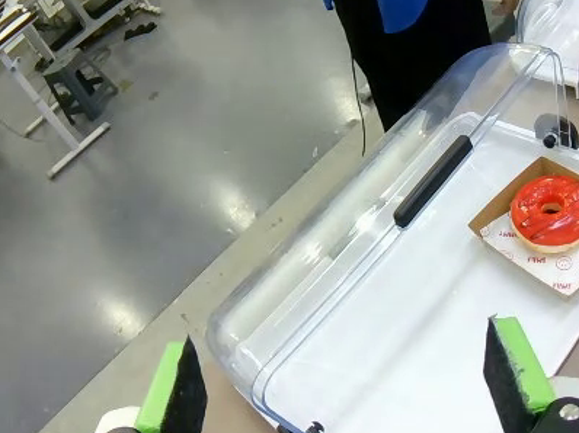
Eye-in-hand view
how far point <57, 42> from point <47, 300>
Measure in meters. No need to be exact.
The distance separating point <57, 42> and point <47, 300> is roughly 3.0m.
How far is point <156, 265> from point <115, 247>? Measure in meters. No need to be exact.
distance from point <156, 265> to point <115, 247> is roughly 0.3m
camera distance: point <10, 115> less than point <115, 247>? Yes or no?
no
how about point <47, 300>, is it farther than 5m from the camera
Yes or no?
no
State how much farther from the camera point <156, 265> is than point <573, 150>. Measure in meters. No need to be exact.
In this image, point <156, 265> is behind point <573, 150> by roughly 1.6m.
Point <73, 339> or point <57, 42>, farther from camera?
Comparing point <57, 42> and point <73, 339>, the more distant object is point <57, 42>.
